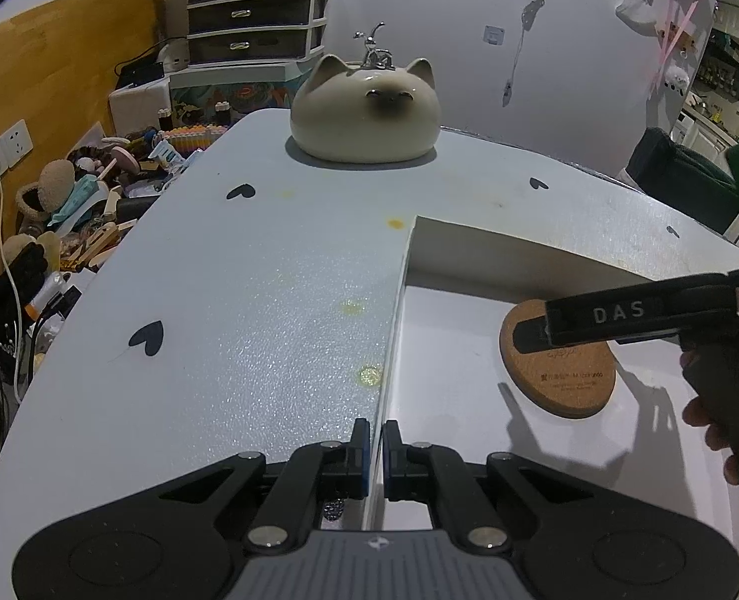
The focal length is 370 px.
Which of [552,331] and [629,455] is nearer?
[552,331]

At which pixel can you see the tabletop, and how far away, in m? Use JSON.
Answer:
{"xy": [239, 287], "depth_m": 0.262}

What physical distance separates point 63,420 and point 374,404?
21.2cm

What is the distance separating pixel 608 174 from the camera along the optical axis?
3.296 ft

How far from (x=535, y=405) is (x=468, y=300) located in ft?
0.304

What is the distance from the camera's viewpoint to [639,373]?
23.9cm

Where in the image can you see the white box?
(396, 337)

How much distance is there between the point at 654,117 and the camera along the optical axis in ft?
2.703

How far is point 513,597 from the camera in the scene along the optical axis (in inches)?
1.51

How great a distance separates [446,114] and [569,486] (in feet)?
3.769

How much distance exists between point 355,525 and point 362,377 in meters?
0.089

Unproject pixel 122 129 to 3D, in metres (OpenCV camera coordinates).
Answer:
(-0.692, -0.505, 0.799)

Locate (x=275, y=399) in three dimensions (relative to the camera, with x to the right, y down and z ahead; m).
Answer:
(-0.055, 0.057, 0.206)

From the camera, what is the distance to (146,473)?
0.164 m

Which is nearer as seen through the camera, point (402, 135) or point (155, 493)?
point (155, 493)

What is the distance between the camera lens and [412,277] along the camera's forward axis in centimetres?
28.1

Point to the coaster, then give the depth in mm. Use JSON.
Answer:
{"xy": [560, 364], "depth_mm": 229}

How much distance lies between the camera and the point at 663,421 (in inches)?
8.30

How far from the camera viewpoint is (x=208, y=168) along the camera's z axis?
38.1cm

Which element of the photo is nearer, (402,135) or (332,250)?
(332,250)
